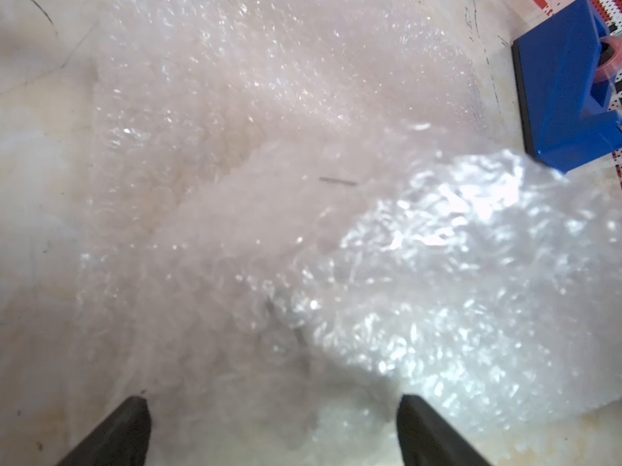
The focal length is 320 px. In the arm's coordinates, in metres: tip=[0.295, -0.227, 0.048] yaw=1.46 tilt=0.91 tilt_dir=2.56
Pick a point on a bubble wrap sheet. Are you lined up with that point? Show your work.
Bubble wrap sheet: at (290, 88)
Spot straight below the gripper: (225, 396)
Error right in the image ≈ 0.028 m
Error up in the image ≈ 0.145 m
Image right, in the arm's axes = (cos(yaw), sin(yaw)) = (cos(1.46), sin(1.46)) = (0.111, 0.994)
Image up, in the arm's axes = (-sin(yaw), cos(yaw)) = (-0.994, 0.111)
Move = error right * image right + error up * image up = 0.028 * (0.111, 0.994) + 0.145 * (-0.994, 0.111) = (-0.141, 0.044) m
Goal = tip + move = (0.295, -0.227) + (-0.141, 0.044) = (0.154, -0.183) m
Length of the move = sqrt((-0.141)^2 + 0.044^2) = 0.148 m
Lined up (within 0.02 m)? 0.148 >= 0.02, so no
